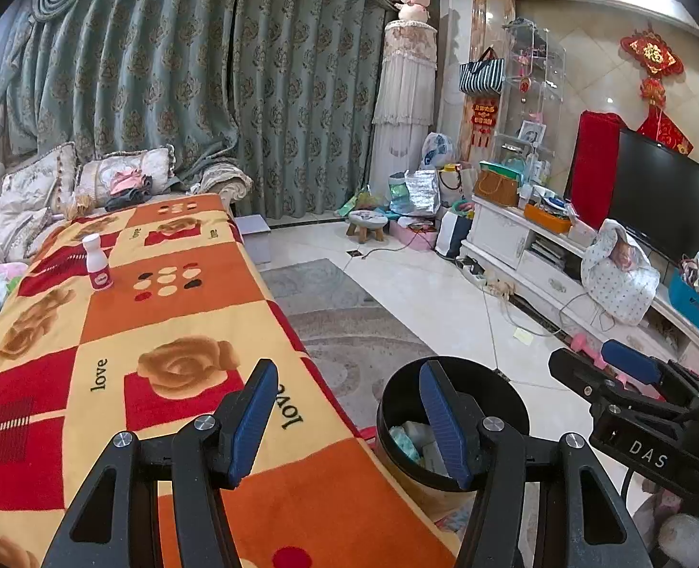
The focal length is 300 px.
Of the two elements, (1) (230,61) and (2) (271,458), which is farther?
(1) (230,61)

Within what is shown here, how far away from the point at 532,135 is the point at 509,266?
2.885 feet

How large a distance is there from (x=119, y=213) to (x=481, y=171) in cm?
182.5

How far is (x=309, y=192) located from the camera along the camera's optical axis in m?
2.329

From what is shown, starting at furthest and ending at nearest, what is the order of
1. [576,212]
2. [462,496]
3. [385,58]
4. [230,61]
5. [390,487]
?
[385,58] → [230,61] → [576,212] → [462,496] → [390,487]

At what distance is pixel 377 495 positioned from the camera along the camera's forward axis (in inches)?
8.41

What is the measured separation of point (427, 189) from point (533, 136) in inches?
34.28

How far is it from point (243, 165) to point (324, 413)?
78.27 inches

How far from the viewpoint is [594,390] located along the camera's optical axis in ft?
0.362

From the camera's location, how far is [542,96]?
1.183 m

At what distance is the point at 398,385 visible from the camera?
375 millimetres

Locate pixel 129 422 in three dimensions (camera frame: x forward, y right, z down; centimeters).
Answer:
(22.9, -24.1, 14.9)

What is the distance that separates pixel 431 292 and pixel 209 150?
1.591 m

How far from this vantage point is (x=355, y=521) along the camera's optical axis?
0.624ft

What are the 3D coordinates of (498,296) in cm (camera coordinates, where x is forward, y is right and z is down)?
(153.7, 85.5, 6.6)

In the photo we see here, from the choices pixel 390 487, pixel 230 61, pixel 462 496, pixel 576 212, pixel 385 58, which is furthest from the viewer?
pixel 385 58

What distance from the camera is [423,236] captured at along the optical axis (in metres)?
1.938

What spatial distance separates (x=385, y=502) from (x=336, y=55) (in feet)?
8.178

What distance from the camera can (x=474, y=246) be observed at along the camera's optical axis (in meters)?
1.739

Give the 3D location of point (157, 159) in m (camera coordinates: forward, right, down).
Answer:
(1.279, -1.060, -0.702)

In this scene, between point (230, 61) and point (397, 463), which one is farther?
point (230, 61)

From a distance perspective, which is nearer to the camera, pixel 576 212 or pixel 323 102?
pixel 576 212

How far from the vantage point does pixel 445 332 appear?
1.230 meters
